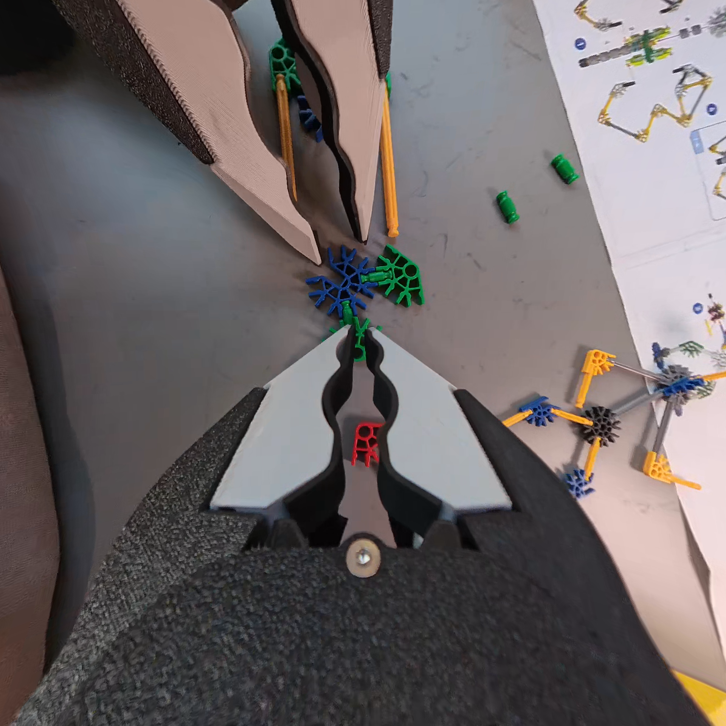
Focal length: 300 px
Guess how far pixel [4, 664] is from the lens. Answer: about 12.9 centimeters
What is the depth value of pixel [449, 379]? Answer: about 17.4 centimeters
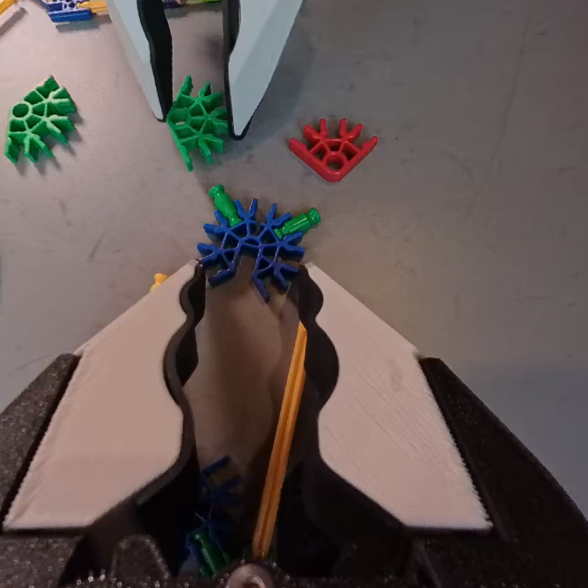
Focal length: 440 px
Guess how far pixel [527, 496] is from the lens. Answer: about 6.9 centimeters
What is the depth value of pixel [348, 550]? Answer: about 7.9 centimeters
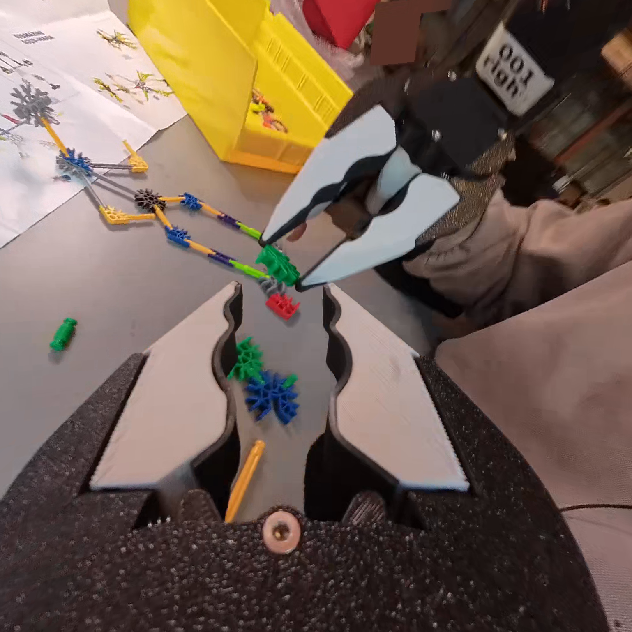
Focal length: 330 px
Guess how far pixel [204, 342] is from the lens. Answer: about 9.7 centimeters
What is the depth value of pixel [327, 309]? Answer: about 13.0 centimeters
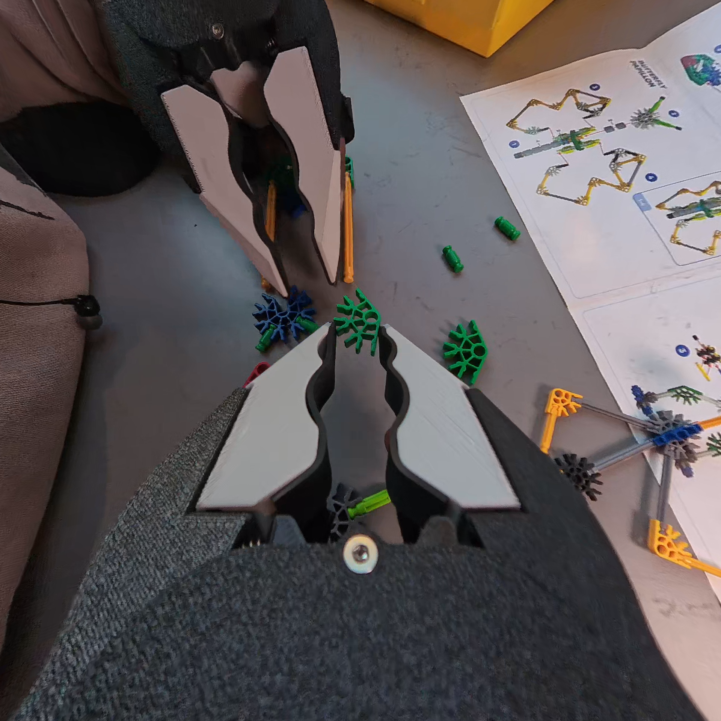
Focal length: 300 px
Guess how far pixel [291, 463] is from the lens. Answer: about 7.2 centimeters
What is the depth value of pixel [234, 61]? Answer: about 13.9 centimeters
